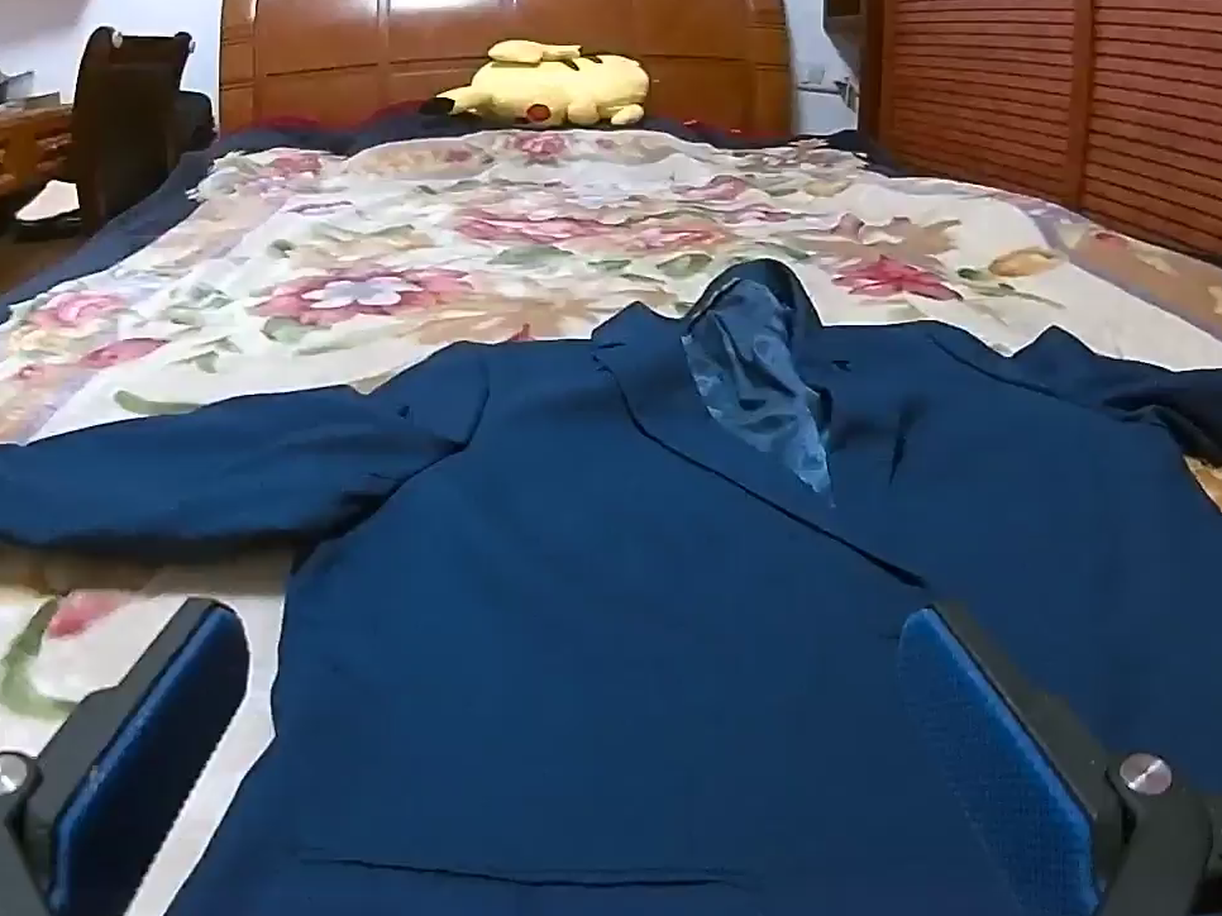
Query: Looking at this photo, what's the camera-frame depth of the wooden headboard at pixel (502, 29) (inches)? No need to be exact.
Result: 69
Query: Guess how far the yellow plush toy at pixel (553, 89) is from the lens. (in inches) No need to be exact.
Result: 63
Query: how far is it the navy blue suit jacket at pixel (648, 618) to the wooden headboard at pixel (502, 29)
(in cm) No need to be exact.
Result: 177
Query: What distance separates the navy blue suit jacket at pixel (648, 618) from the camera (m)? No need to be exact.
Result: 0.27
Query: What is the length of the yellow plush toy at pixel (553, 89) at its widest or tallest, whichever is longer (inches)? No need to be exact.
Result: 16
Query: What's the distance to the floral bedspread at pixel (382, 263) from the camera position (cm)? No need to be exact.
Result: 82
